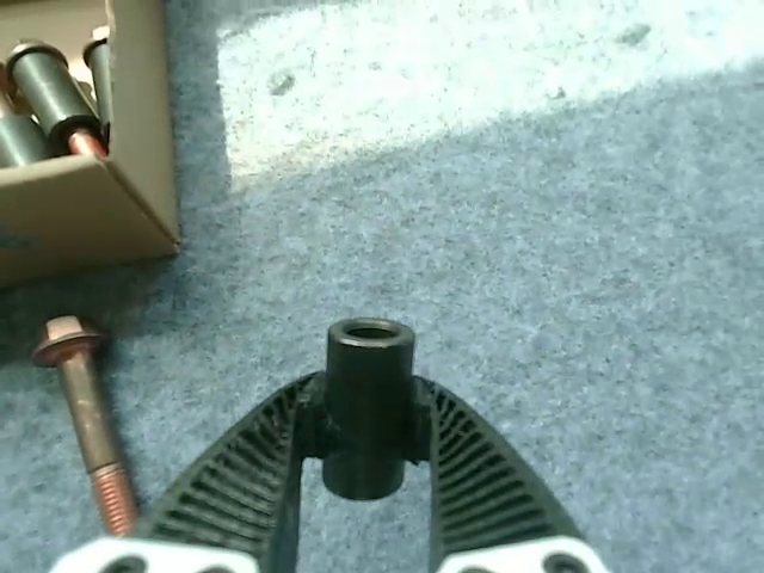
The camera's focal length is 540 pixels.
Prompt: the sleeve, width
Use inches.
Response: ~0.7 inches

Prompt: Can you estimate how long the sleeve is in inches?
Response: ~1.5 inches

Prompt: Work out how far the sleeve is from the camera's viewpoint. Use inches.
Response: ~4.1 inches

